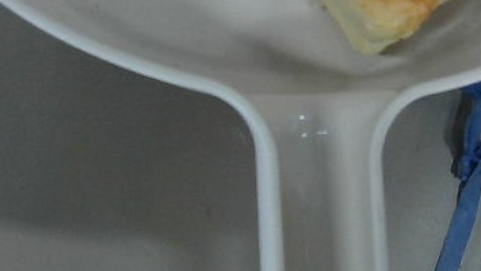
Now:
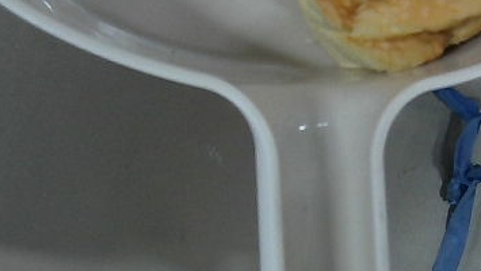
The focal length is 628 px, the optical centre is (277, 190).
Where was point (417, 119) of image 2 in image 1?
[429, 100]
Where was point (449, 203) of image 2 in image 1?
[459, 179]
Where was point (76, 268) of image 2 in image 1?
[110, 242]
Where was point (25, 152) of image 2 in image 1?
[62, 133]
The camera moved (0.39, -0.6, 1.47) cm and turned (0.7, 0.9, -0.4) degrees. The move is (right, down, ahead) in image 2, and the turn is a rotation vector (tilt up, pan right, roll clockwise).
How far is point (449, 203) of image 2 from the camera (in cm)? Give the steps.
Match in image 1: (459, 179)
Lens distortion: small
Without the rotation = (459, 179) rotated by (-0.7, -0.9, 0.4) degrees = (448, 188)
Parallax in y = 188 - 203 = -15 px
Pixels from centre = 188 - 190 = -2 px
Depth = (focal length * move down - pixels from centre * move ahead) / parallax = (628 * (-0.6) - (-2) * 1.47) / (-15) = (-376.8 - (-2.94)) / (-15) = -373.86 / (-15) = 24.9 cm
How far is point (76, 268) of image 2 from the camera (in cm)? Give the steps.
Match in image 1: (110, 242)
Lens distortion: small
Without the rotation = (110, 242) rotated by (-0.7, -0.9, 0.4) degrees = (99, 249)
Parallax in x = 99 - 76 = 23 px
Pixels from centre = 99 - 277 = -178 px
Depth = (focal length * move right - pixels from centre * move ahead) / parallax = (628 * 0.39 - (-178) * 1.47) / 23 = (244.92 - (-261.66)) / 23 = 506.58 / 23 = 22.0 cm
